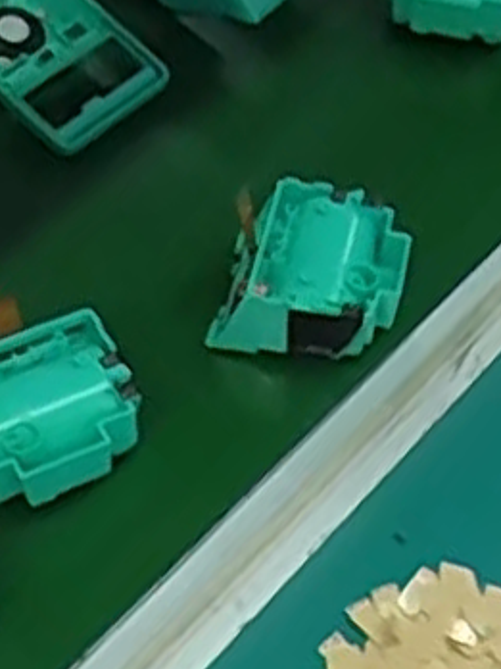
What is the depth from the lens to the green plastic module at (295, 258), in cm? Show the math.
Edges: (230, 268), (408, 268)
Real size parallel to the image plane ≈ 7.9 cm
Apparent size = 408 − 230 = 178 px
Focal length ≈ 1230 px
Depth = focal length × real size ÷ apparent size = 1230 × 7.9 ÷ 178 = 54.6 cm
